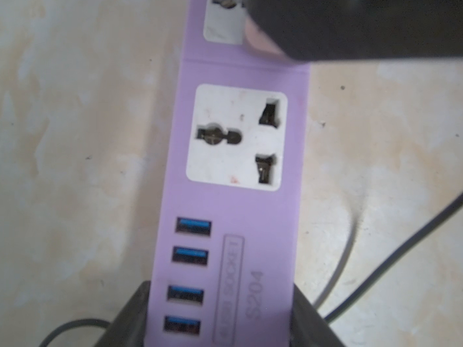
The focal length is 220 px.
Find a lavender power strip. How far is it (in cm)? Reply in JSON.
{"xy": [223, 269], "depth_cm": 6.9}
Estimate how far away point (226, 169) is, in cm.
7.1
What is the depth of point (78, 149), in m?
0.101
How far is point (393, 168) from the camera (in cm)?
9.9
